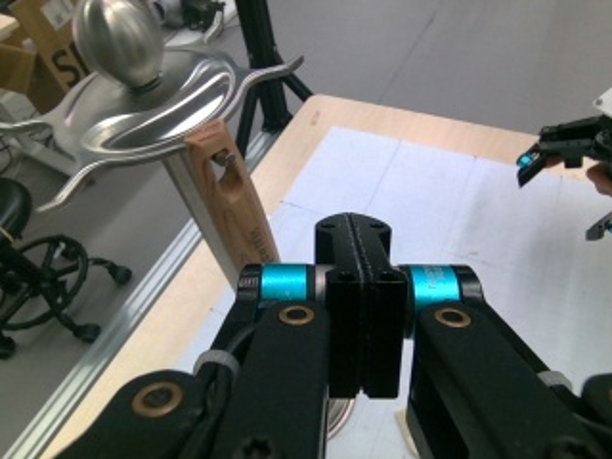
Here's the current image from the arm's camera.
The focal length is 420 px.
[request] Straight-line distance, point (125, 157) to point (261, 349)?
Options: 6 centimetres | 12 centimetres | 3 centimetres | 25 centimetres
[reply] 12 centimetres
[request] point (291, 247) or point (557, 46) nearer to camera
Options: point (291, 247) | point (557, 46)
[reply] point (291, 247)
[request] So how far away from us is point (580, 245) in this picture?
Options: 26 centimetres | 55 centimetres | 37 centimetres | 17 centimetres
[reply] 55 centimetres
[request] Need depth of point (125, 157) from the camera.
Options: 28 centimetres | 9 centimetres | 51 centimetres | 16 centimetres
[reply] 16 centimetres
[request] How far does the camera sit from point (261, 349)?
Options: 4 centimetres | 3 centimetres | 6 centimetres | 9 centimetres
[reply] 6 centimetres
[request] Compute the depth of point (496, 31) in camera coordinates.
Options: 292 centimetres | 432 centimetres | 198 centimetres | 638 centimetres
[reply] 198 centimetres
[request] From where this photo was taken, how far away is point (6, 295)?
Options: 134 centimetres | 210 centimetres
[reply] 134 centimetres
